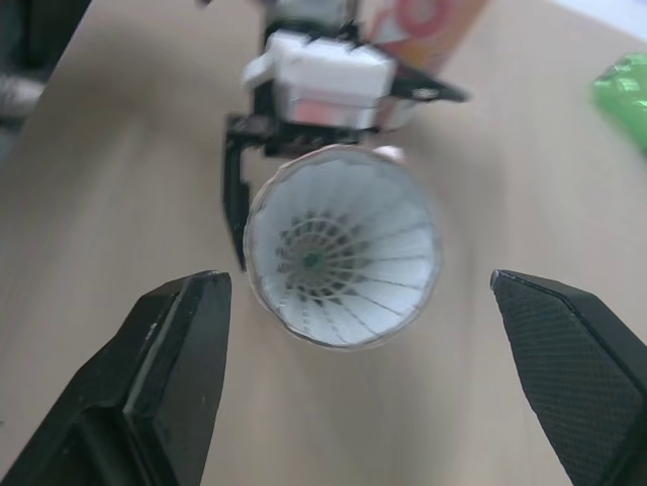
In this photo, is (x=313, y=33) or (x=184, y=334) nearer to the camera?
(x=184, y=334)

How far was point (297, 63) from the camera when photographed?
0.164 meters

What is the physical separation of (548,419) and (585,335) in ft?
0.075

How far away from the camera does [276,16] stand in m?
0.213

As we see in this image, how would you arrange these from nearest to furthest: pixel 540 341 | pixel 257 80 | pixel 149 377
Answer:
pixel 149 377
pixel 540 341
pixel 257 80

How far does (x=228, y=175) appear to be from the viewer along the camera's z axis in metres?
0.216

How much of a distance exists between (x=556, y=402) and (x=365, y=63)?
5.61 inches

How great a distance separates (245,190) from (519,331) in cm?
16.7

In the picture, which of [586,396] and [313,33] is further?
[313,33]

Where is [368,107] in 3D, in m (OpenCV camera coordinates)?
(0.019, -0.061, 0.180)

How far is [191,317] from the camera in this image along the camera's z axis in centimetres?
7.0

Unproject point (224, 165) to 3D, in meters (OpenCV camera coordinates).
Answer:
(-0.055, -0.042, 0.216)

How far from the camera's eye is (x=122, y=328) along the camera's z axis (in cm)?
6.7

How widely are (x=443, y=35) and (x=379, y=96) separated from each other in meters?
0.143

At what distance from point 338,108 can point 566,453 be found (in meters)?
0.151

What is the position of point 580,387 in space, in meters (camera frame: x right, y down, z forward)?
(0.045, 0.025, 0.069)

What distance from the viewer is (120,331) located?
0.217 feet

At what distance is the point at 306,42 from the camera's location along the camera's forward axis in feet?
0.606

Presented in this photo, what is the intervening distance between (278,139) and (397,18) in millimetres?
136

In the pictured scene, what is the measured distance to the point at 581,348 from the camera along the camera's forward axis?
2.69 inches

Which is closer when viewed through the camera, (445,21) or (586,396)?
(586,396)

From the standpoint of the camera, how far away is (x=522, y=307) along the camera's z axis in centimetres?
9.0

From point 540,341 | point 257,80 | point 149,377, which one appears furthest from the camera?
point 257,80
